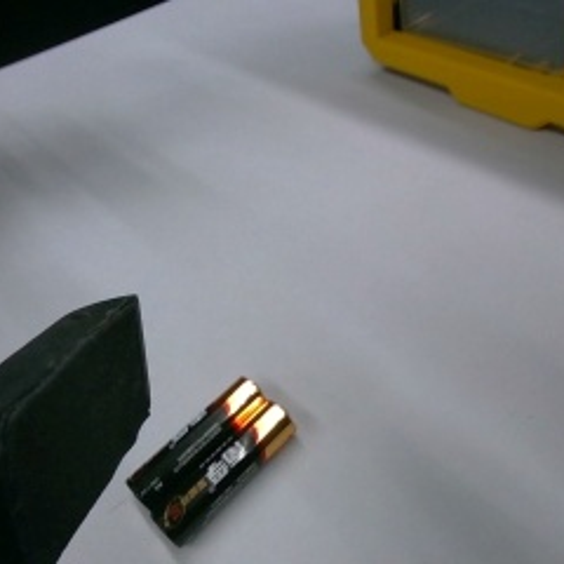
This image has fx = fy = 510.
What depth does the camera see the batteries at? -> I'd say 15.7 cm.
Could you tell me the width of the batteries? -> That'd be about 2.4 cm.
